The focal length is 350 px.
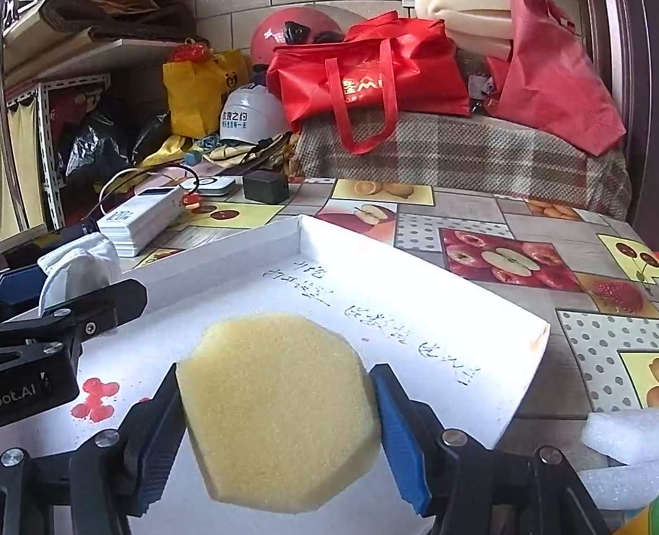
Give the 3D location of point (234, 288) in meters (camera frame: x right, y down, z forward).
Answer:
(-0.081, 0.018, 0.291)

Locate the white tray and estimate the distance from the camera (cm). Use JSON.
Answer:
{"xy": [398, 258], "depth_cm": 26.9}

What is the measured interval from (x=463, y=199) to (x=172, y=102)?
752 mm

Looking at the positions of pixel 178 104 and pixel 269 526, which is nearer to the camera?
pixel 269 526

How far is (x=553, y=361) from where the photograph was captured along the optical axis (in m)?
0.218

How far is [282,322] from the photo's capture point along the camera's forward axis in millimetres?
109

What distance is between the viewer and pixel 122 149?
0.804m

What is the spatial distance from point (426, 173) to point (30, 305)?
67.2 cm

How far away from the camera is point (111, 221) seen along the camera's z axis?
34.8 cm

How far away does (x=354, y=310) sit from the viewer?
26.9 cm

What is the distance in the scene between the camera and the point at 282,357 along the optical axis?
0.324 feet

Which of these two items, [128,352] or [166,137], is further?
[166,137]

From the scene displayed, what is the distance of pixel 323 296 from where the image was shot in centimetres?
28.5

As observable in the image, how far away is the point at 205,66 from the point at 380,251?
785mm

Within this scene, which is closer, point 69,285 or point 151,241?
point 69,285

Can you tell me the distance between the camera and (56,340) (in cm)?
9.4

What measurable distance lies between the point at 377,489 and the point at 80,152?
1.066 metres

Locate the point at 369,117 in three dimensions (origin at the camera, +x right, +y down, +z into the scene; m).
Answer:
(0.085, -0.289, 0.632)
